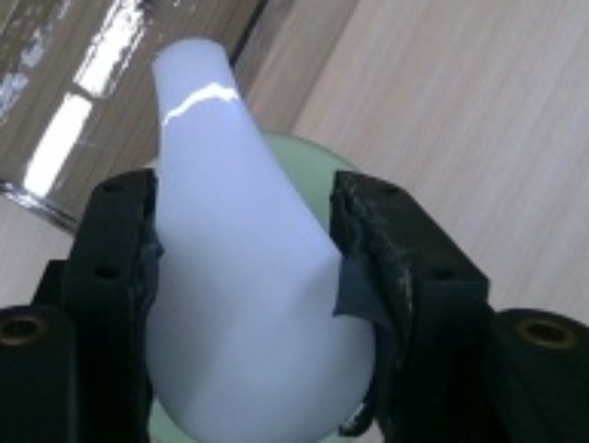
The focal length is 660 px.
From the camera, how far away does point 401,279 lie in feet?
0.275

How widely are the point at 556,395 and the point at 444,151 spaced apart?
0.320 meters

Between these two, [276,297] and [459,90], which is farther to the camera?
[459,90]

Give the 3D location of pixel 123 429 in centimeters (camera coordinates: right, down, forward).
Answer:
(-2.1, 2.5, 7.9)

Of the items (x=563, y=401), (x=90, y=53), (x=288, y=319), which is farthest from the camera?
(x=90, y=53)

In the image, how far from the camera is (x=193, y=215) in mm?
101

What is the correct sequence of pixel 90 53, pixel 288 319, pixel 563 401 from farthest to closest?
pixel 90 53, pixel 288 319, pixel 563 401

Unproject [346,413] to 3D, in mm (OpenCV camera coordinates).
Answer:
(7, 27, 96)

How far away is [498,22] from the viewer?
38.0 cm

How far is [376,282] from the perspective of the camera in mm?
94

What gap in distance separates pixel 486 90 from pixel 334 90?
82mm

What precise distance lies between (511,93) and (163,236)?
31.8cm

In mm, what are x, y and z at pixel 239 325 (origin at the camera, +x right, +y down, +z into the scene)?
(-8, 14, 92)

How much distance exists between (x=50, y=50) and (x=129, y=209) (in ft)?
1.056

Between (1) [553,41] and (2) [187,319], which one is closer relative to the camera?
(2) [187,319]

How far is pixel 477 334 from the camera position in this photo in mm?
81

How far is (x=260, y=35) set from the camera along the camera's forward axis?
1.074ft

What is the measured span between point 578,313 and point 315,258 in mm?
316

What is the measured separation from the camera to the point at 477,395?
0.083 m

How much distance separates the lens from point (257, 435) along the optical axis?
93mm

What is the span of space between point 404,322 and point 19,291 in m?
0.336

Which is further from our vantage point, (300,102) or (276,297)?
(300,102)

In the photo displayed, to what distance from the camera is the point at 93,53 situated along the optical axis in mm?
374
